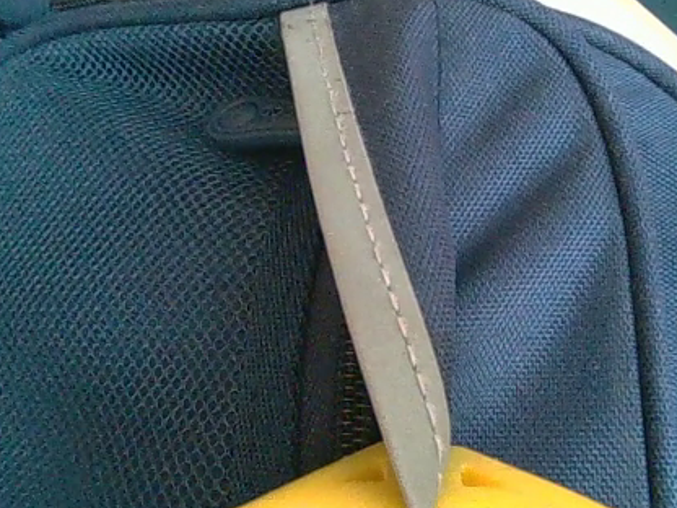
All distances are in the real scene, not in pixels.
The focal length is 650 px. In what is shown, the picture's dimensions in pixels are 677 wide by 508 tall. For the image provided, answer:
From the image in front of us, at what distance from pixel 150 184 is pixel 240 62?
26 millimetres

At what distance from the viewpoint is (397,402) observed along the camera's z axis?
0.076 m

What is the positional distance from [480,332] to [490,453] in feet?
0.064

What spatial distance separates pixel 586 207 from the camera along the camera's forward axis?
0.118 meters

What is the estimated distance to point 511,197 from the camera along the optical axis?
11.6 cm

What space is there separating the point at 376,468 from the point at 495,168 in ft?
0.198

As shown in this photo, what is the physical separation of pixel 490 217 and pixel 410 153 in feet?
0.070

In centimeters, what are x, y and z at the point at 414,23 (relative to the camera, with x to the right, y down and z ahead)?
(1.4, -4.2, 11.6)

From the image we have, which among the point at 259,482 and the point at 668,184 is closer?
the point at 259,482

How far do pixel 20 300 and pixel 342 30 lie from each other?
7.1 centimetres

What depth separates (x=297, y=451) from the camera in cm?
9.8

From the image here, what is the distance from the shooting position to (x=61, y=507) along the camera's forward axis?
101 millimetres

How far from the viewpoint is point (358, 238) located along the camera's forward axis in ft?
0.284

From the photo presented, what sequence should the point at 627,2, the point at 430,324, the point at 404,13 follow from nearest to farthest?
1. the point at 430,324
2. the point at 404,13
3. the point at 627,2

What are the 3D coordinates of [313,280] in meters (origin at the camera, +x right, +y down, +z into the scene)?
(-0.004, 0.004, 0.104)

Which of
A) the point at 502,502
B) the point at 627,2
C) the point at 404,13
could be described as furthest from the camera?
the point at 627,2

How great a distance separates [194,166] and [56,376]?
40 millimetres

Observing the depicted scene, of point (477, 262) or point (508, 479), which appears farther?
point (477, 262)

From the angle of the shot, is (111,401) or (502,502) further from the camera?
(111,401)

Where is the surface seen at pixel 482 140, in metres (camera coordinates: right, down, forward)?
(0.027, -0.021, 0.118)

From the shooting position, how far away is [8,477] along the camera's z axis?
10.3 centimetres

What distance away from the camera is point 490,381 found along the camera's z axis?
0.105 metres

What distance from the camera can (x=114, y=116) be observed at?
0.120 m
